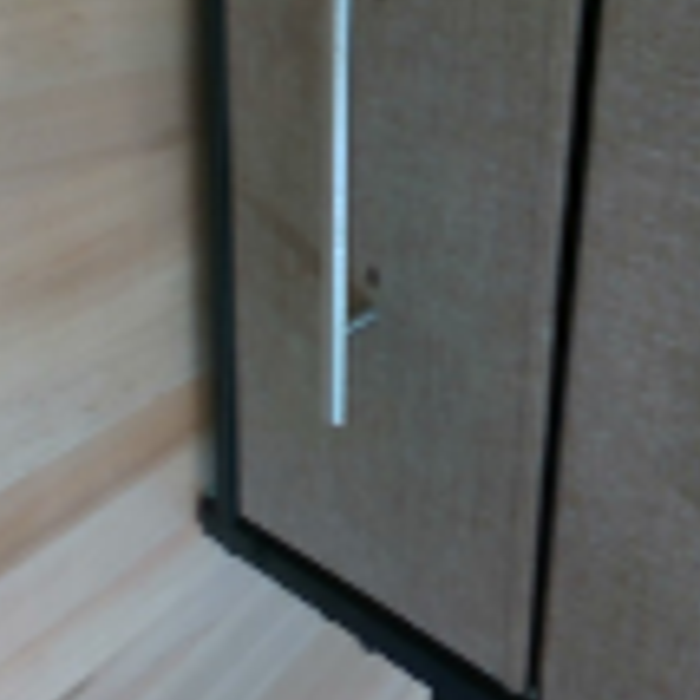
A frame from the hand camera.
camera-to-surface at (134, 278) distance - 50.5 cm.
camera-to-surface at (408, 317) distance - 40.5 cm.
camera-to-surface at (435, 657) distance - 43.7 cm.
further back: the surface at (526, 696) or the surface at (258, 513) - The surface at (258, 513).
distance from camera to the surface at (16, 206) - 43.2 cm.
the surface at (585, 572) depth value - 37.1 cm.
